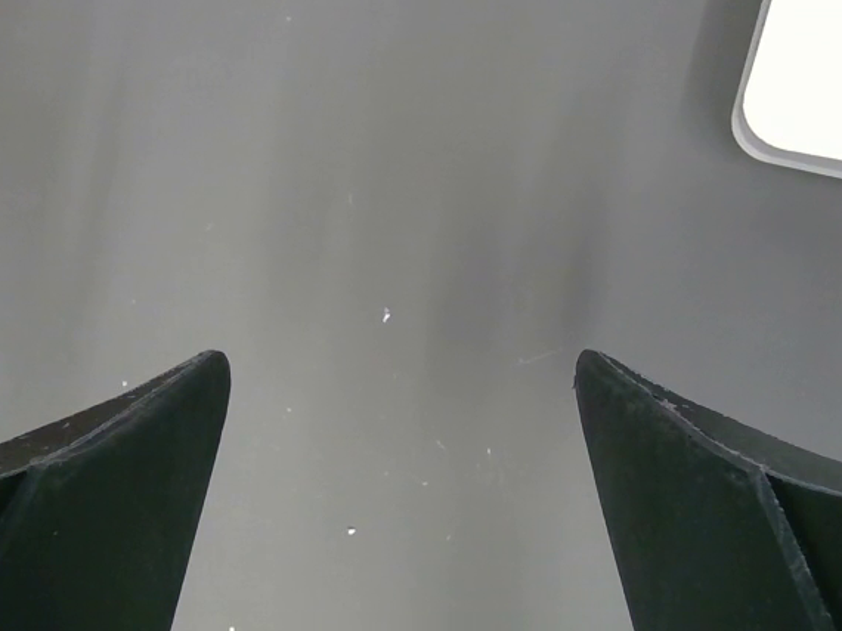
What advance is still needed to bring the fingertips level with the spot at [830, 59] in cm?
11.1 cm
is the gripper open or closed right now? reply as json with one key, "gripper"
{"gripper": "open"}
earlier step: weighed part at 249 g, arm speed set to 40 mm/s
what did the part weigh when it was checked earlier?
249 g
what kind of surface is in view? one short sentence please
it's a smooth grey surface with some small light specks and scuffs.
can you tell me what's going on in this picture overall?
two dark gripper fingers come in from the lower left and lower right, spread apart with nothing between them. behind them is a plain grey surface with small pale specks and scratches. part of a white object with a rounded corner shows at the top right.
